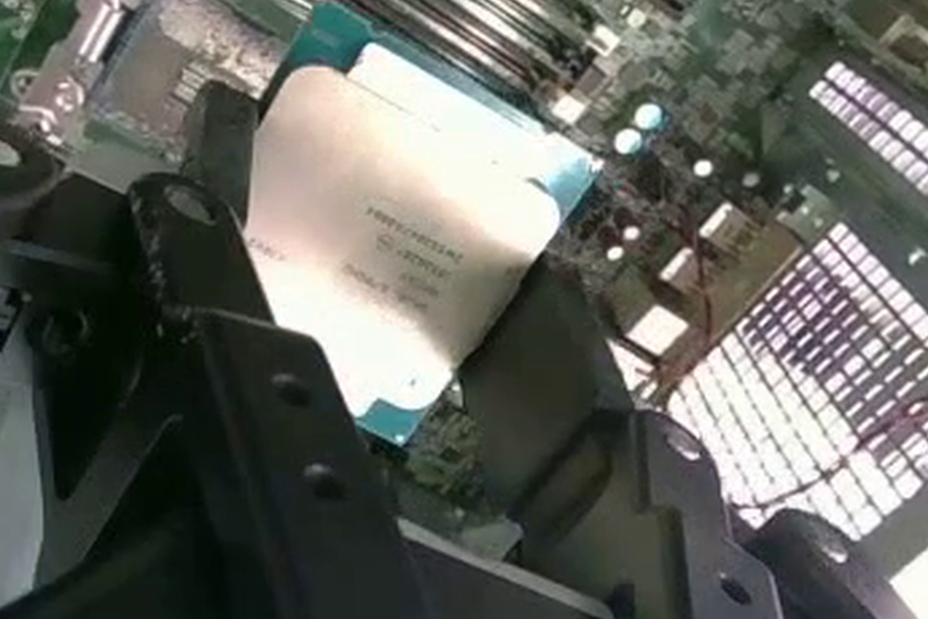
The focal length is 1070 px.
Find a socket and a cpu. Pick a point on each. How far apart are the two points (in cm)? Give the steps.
Socket: pixel (173, 47), depth ≈ 31.0 cm
Cpu: pixel (407, 243), depth ≈ 14.4 cm
Difference in the image plane ≈ 8.2 cm
Depth difference = 31.0 - 14.4 = 16.6 cm
Distance = √(difference in the image plane² + depth difference²) = √(8.2² + 16.6²) = 18.5 cm
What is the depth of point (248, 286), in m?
0.103
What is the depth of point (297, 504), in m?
0.074
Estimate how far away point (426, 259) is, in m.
0.145
